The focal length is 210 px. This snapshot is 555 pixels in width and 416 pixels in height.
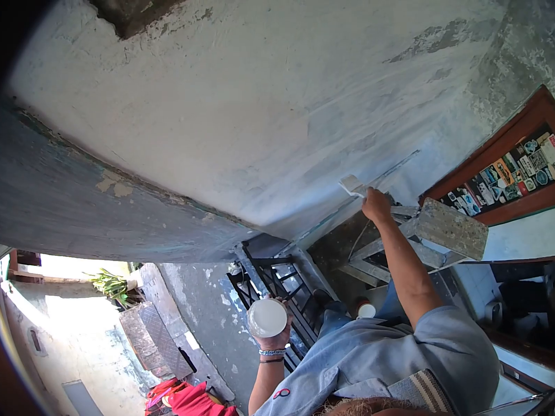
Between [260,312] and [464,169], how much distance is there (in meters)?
1.241

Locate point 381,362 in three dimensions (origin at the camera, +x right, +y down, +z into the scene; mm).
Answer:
(138, 223, 218)

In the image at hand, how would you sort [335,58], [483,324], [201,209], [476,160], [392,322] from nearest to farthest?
1. [335,58]
2. [201,209]
3. [392,322]
4. [476,160]
5. [483,324]

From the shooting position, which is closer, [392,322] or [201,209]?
[201,209]

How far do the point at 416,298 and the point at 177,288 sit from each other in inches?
97.53

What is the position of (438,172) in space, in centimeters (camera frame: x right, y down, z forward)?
(103.8, -23.8, 108.7)

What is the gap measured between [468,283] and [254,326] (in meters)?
2.336

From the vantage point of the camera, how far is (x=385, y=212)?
49.7 cm

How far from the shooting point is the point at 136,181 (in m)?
0.239

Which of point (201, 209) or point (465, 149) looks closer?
point (201, 209)

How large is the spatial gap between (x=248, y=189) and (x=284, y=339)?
36.9cm

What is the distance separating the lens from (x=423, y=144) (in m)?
1.056

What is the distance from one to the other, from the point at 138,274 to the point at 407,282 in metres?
2.801

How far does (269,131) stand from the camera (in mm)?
345

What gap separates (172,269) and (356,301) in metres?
2.087

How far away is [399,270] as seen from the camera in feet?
1.300

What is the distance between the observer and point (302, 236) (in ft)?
4.220

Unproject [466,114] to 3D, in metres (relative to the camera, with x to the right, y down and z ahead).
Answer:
(0.839, -0.443, 0.613)

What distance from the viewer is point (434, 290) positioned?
30.9 centimetres

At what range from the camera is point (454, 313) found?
204 mm

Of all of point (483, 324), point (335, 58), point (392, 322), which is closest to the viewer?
point (335, 58)

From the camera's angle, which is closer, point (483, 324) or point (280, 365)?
point (280, 365)

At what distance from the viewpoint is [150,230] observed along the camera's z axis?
0.343 m
